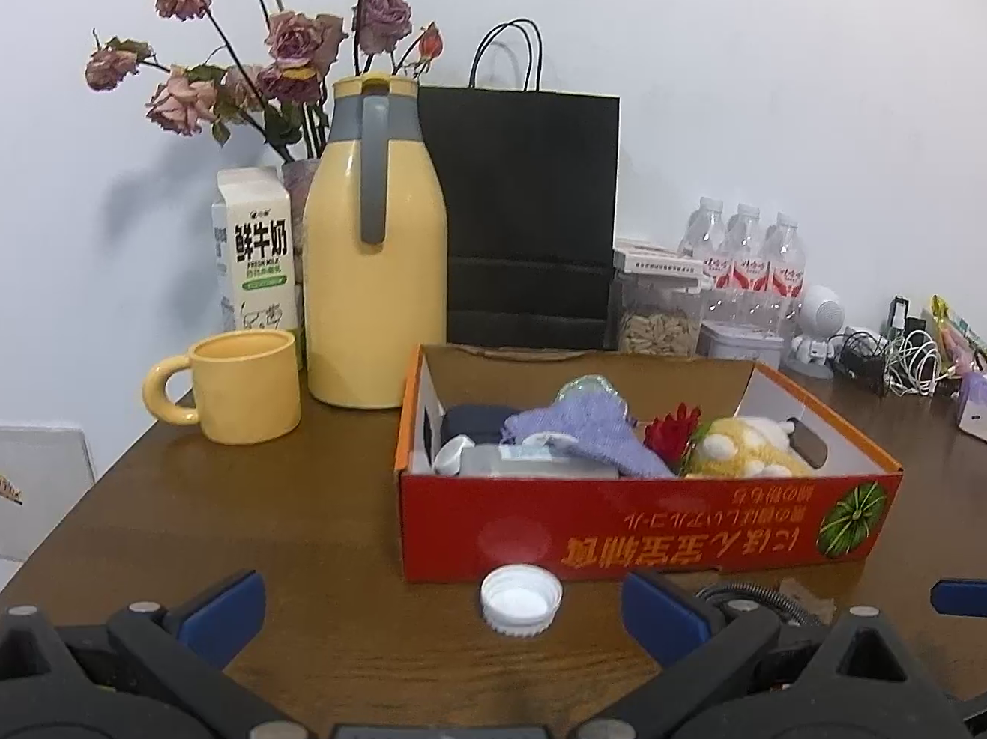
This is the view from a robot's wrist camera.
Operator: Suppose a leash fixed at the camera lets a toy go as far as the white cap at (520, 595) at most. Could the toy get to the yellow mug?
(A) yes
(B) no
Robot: B
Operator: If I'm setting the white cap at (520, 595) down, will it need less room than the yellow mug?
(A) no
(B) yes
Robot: B
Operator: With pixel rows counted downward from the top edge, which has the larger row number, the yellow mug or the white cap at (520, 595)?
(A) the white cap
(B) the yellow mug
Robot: A
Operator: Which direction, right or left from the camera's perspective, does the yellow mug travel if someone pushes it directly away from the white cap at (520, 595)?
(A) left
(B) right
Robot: A
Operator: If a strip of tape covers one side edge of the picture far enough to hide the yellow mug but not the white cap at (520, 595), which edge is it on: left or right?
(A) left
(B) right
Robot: A
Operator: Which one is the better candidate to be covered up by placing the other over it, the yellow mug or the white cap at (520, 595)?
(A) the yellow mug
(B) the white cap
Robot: B
